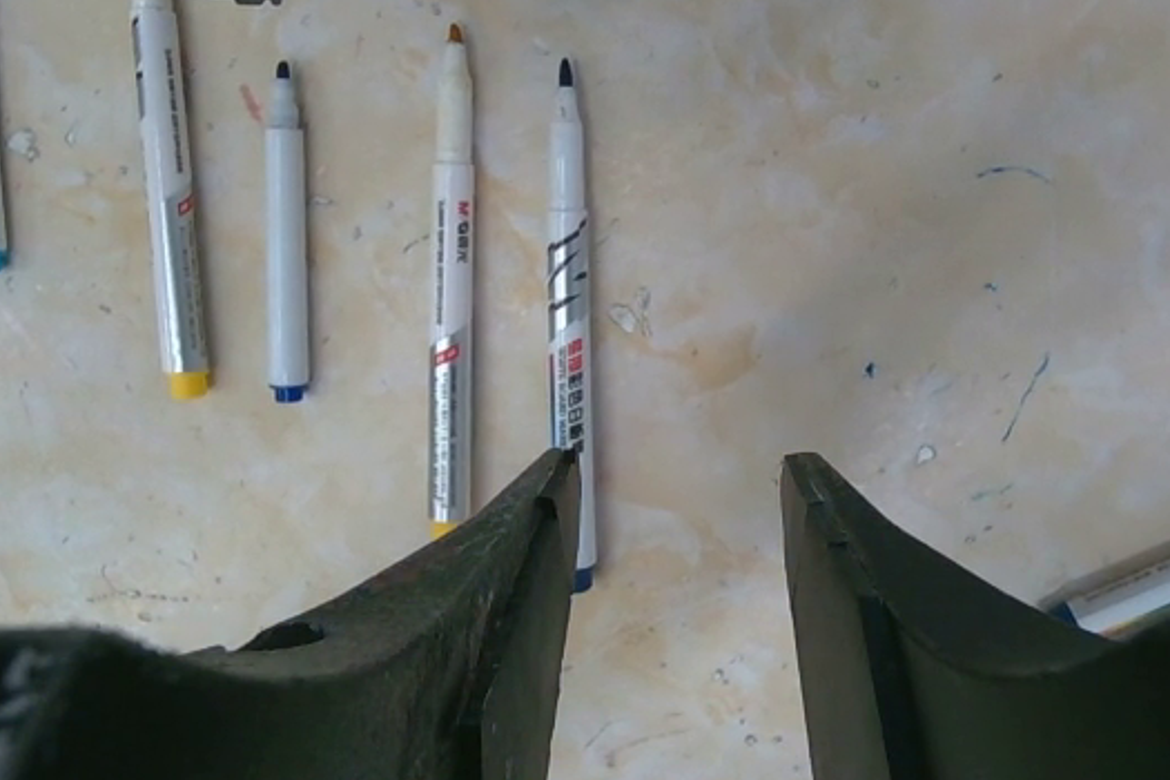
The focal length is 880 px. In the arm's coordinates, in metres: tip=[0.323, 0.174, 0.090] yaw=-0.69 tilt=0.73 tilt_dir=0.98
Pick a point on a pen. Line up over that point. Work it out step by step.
Pen: pixel (154, 18)
Going straight down, the gripper lands at: (714, 380)
Error right in the image ≈ -0.140 m
Error up in the image ≈ 0.089 m
Image right, in the arm's axes = (cos(yaw), sin(yaw)) = (cos(-0.69), sin(-0.69)) = (0.771, -0.637)
Image up, in the arm's axes = (-sin(yaw), cos(yaw)) = (0.637, 0.771)
Move = error right × image right + error up × image up = -0.140 × (0.771, -0.637) + 0.089 × (0.637, 0.771) = (-0.051, 0.158) m
Goal = tip + move = (0.323, 0.174) + (-0.051, 0.158) = (0.272, 0.332) m
Distance to move = √((-0.051)² + 0.158²) = 0.166 m
Already lined up (within 0.02 m)? 0.166 ≥ 0.02, so no
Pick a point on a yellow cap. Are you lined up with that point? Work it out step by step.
Yellow cap: pixel (188, 386)
Going straight down, the gripper lands at: (714, 380)
Error right in the image ≈ -0.140 m
Error up in the image ≈ -0.004 m
Image right, in the arm's axes = (cos(yaw), sin(yaw)) = (cos(-0.69), sin(-0.69)) = (0.771, -0.637)
Image up, in the arm's axes = (-sin(yaw), cos(yaw)) = (0.637, 0.771)
Move = error right × image right + error up × image up = -0.140 × (0.771, -0.637) + (-0.004) × (0.637, 0.771) = (-0.110, 0.086) m
Goal = tip + move = (0.323, 0.174) + (-0.110, 0.086) = (0.213, 0.260) m
Distance to move = √((-0.110)² + 0.086²) = 0.140 m
Lined up (within 0.02 m)? 0.140 ≥ 0.02, so no
